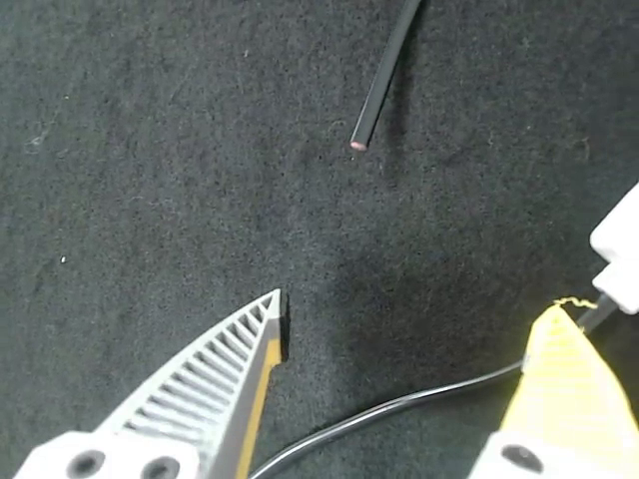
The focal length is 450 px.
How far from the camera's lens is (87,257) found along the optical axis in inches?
6.78

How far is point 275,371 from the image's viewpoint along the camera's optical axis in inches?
5.79

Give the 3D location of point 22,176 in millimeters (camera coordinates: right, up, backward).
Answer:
(-116, 23, -184)

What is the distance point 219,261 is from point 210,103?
0.057 m

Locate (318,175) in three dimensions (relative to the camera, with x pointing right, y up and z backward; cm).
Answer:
(0.3, 1.9, -14.8)

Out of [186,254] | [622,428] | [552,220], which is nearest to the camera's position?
[622,428]

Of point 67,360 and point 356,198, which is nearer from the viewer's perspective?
point 356,198

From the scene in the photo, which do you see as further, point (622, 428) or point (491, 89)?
point (491, 89)

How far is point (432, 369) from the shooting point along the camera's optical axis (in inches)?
5.24

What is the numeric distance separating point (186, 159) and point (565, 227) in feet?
0.404

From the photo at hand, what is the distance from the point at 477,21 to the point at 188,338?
0.453 ft

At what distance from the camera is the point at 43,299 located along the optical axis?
177mm

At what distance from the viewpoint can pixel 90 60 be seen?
179mm

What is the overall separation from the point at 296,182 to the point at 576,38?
9.2 cm

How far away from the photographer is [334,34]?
0.494ft

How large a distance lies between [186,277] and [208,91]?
0.219ft

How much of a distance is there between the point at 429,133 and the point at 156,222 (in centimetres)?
9.9

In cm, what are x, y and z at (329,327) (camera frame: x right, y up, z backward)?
(0.7, -3.0, -14.3)

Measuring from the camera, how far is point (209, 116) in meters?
0.162

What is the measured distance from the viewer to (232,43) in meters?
0.161

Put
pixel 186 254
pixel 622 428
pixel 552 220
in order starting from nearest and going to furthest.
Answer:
pixel 622 428, pixel 552 220, pixel 186 254

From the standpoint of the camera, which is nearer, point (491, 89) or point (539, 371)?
point (539, 371)

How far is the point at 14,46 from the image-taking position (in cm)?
19.0
